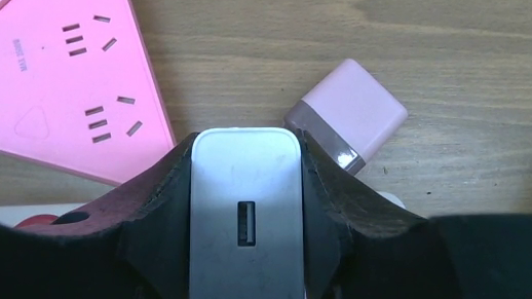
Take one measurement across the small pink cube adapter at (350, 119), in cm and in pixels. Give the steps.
Actual size: about 3.7 cm
Edge pixels: (314, 87), (380, 146)
Size in pixels = sqrt((380 - 314)^2 + (146 - 87)^2) = 89 px
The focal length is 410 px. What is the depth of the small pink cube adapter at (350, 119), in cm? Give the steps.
Distance from the camera = focal length * actual size / size in pixels = 410 * 3.7 / 89 = 17.0 cm
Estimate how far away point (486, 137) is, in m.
0.19
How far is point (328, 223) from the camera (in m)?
0.07
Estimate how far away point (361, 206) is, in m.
0.08
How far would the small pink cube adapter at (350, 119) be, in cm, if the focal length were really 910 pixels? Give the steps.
Distance from the camera = focal length * actual size / size in pixels = 910 * 3.7 / 89 = 37.8 cm
